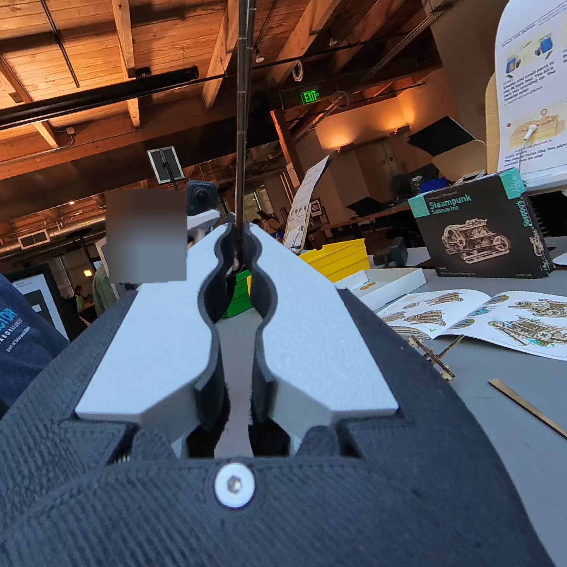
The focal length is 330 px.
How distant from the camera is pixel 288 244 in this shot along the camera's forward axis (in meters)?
1.637

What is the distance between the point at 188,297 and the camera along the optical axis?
0.296 feet

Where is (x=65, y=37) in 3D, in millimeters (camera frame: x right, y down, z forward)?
(-2197, -2472, 2870)

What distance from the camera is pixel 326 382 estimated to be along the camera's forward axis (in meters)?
0.073

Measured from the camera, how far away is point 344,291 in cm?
9.9

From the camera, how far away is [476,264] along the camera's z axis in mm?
645

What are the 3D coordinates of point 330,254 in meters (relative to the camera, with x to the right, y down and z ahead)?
(0.110, -0.079, 0.861)

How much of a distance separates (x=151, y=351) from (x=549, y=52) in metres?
0.709

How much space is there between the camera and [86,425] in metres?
0.061

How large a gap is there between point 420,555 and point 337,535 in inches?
0.41

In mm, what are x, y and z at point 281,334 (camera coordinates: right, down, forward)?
(-1, 12, 83)

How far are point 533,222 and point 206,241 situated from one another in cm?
58.8

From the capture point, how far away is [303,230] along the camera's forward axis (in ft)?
4.836

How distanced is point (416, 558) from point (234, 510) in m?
0.024

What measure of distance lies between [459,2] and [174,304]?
621.6 cm

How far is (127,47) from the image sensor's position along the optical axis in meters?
3.000

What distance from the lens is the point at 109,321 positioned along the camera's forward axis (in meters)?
0.081
